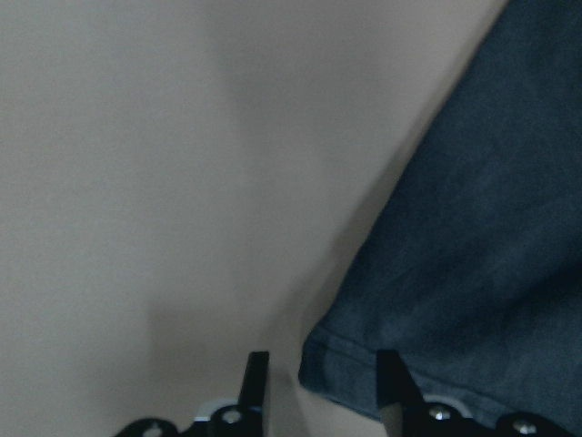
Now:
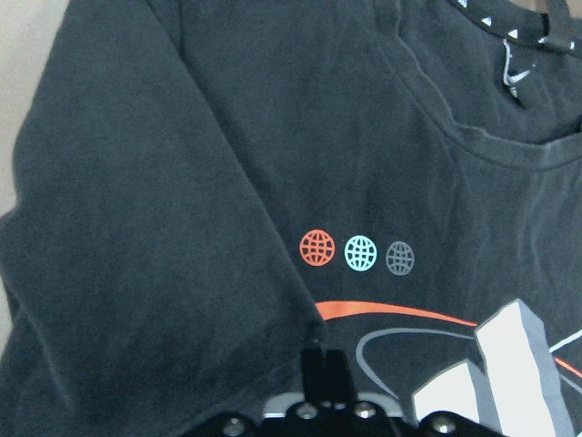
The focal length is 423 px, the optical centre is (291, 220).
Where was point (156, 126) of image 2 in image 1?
out of view
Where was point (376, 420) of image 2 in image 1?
on the gripper
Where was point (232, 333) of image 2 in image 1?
out of view
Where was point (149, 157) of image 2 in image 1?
out of view
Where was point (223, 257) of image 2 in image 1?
out of view
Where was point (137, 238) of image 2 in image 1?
out of view
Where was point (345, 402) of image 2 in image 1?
on the gripper
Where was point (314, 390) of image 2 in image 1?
on the gripper
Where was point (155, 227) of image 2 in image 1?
out of view
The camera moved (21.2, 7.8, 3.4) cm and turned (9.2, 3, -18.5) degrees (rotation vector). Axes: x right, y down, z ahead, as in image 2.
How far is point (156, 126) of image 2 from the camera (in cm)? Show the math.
Match in image 1: out of view, so can't triangulate
Depth ≈ 19.5 cm
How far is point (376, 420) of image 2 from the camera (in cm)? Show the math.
Match in image 1: it moves with the camera, so can't triangulate
Depth ≈ 10.6 cm
